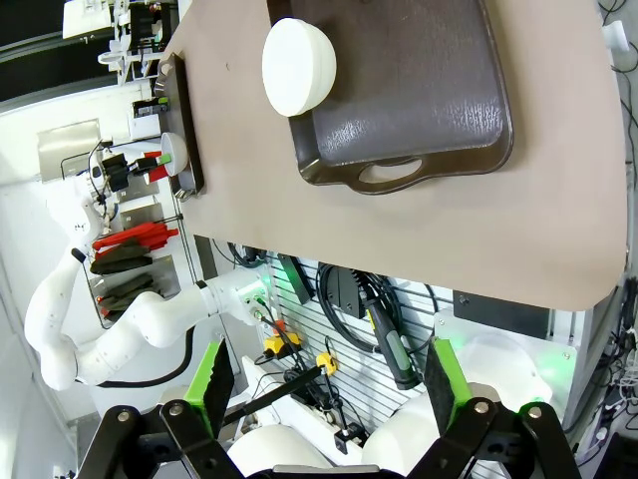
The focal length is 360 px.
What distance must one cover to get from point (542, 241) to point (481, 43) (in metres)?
0.165

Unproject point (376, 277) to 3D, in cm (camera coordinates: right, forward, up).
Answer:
(9.4, 64.6, -5.5)

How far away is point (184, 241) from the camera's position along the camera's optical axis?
3.996 meters

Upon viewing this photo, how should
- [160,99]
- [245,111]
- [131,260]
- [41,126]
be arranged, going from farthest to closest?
[131,260]
[41,126]
[160,99]
[245,111]

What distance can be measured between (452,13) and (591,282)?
24.4 centimetres

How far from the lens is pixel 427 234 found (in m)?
0.352

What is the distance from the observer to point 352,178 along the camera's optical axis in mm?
388

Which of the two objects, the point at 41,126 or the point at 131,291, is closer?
the point at 41,126

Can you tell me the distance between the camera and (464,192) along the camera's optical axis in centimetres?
30.1

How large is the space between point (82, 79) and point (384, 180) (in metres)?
3.840

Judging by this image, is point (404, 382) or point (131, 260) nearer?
point (404, 382)

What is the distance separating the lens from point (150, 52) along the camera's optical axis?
91.73 inches

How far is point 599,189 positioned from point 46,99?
13.373ft

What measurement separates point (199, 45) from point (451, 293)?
71.7cm

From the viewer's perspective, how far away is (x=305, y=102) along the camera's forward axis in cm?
35.4

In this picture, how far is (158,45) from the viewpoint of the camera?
7.654ft

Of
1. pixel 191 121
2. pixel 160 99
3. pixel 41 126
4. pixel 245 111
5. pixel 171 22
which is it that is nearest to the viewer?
pixel 245 111

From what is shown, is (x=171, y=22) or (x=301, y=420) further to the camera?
(x=171, y=22)

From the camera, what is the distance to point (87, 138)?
298.2 cm

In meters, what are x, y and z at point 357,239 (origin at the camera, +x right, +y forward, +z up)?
(0.041, 0.445, 0.010)

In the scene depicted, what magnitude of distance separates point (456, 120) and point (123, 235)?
156.59 inches

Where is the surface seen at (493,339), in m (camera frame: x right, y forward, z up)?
(0.239, 0.460, -0.130)

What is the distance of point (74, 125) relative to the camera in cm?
287.2
